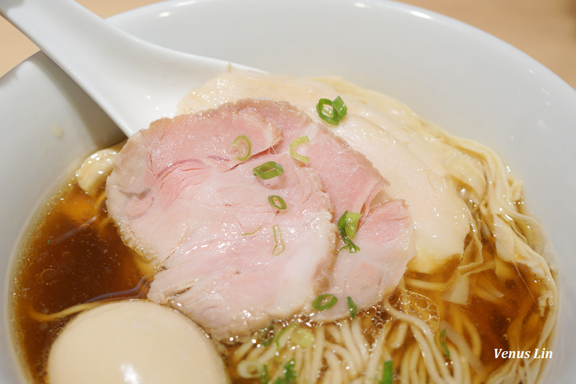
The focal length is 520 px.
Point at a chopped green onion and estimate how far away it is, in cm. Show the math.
Location: (349, 229)
Endpoints: (347, 210), (350, 253)
Span in the image = √((350 − 347)² + (253 − 210)²) = 43 px
Real span ≈ 1.2 cm
Distance = focal length × real span / span in the image = 520 × 1.2 / 43 = 14.5 cm
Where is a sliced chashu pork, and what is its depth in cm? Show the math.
Location: (240, 222)
Endpoints: (109, 183), (410, 254)
Span in the image = √((410 − 109)² + (254 − 183)²) = 309 px
Real span ≈ 8.9 cm
Distance = focal length × real span / span in the image = 520 × 8.9 / 309 = 15.0 cm
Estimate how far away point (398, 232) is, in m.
0.148
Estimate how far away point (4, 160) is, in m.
0.147
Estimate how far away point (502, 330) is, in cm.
14.3
